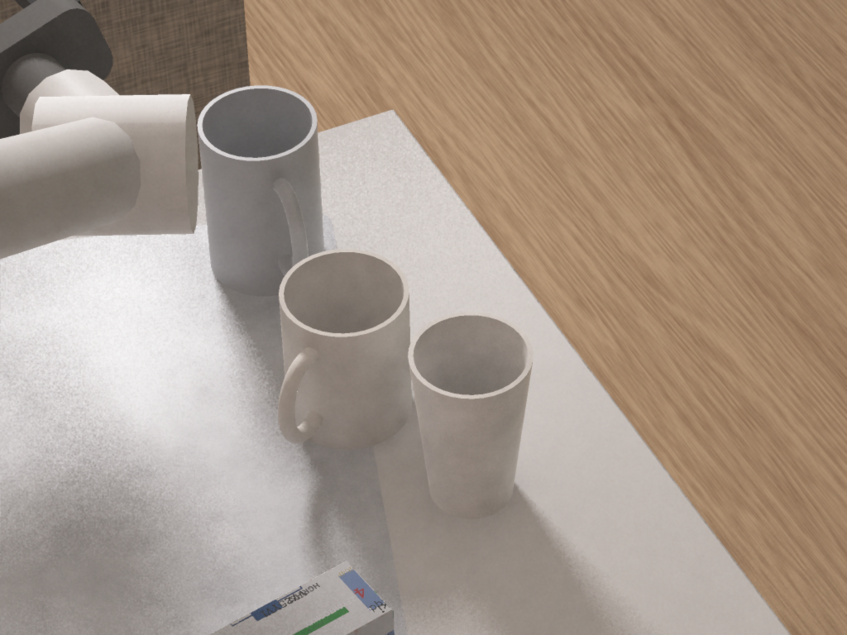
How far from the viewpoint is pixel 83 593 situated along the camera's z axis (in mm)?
1519

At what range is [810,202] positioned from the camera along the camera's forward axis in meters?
2.685

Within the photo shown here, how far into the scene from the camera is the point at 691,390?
8.164 ft

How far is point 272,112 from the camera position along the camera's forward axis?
5.537 ft

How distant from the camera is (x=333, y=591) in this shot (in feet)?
4.815

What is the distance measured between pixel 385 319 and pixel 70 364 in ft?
0.676

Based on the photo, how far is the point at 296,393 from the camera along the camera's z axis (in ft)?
5.042

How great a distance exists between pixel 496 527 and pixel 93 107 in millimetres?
343

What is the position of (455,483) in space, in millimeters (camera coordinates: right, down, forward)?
(19, 97, 1534)

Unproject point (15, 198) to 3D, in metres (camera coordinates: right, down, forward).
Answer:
(-0.206, -0.060, 1.320)

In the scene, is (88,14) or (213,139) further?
(213,139)

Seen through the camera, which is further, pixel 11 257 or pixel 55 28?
pixel 11 257

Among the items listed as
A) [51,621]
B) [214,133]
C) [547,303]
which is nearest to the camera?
[51,621]

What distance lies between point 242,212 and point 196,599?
0.882ft

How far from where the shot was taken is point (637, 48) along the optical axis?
2878 mm

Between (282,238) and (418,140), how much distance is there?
110.8 centimetres

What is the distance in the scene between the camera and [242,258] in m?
1.681
